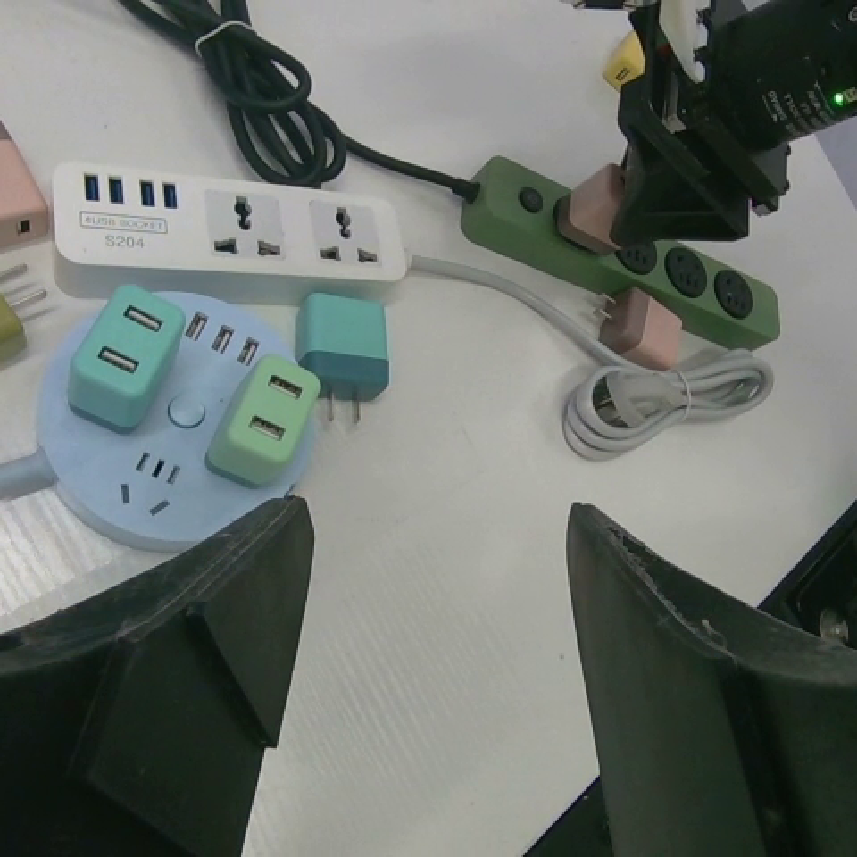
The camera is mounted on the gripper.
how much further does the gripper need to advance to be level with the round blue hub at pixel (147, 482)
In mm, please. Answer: 72
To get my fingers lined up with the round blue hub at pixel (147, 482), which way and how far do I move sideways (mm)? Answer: left: 117
